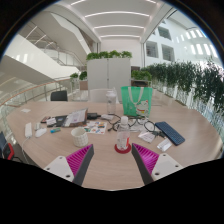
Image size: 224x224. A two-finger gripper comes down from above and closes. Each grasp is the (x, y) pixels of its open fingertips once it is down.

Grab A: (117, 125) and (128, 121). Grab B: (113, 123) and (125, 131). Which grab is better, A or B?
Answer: A

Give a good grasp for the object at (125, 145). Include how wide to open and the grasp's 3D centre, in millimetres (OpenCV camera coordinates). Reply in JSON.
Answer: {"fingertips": [[118, 126], [130, 122]], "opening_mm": 58, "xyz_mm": [50, 54, 358]}

